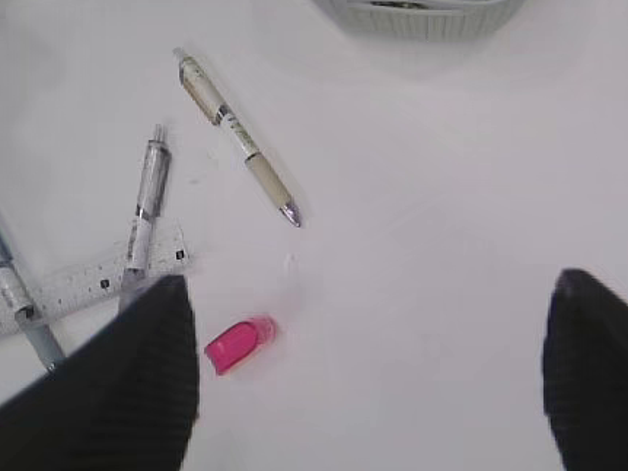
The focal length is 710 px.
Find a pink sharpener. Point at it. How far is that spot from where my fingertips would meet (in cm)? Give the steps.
Where the fingertips would meet: pixel (365, 293), depth ≈ 12.1 cm
Pink sharpener: pixel (245, 337), depth ≈ 41.1 cm
Forward = object depth - fingertip depth = 41.1 - 12.1 = 29.0 cm
Right of the fingertips ≈ -7.2 cm
Down from the fingertips ≈ 8.6 cm
Total distance = √(forward² + right² + down²) = √(29.0² + (-7.2)² + 8.6²) = 31.1 cm
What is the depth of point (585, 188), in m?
0.449
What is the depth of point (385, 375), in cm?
43.5
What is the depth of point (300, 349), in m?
0.442
